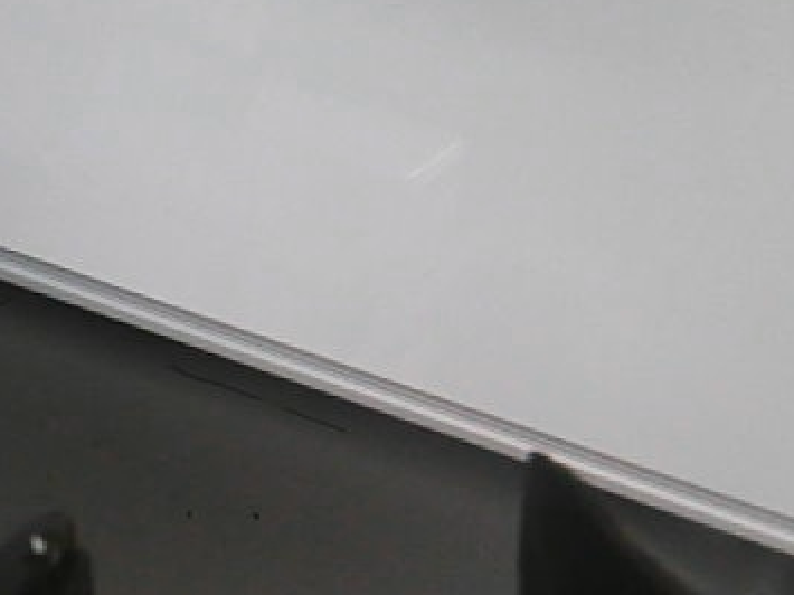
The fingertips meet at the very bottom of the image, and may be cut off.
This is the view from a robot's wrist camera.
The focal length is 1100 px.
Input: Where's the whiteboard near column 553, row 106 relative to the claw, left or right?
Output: right
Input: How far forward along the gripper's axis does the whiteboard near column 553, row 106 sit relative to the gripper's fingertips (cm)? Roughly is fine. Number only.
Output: 27
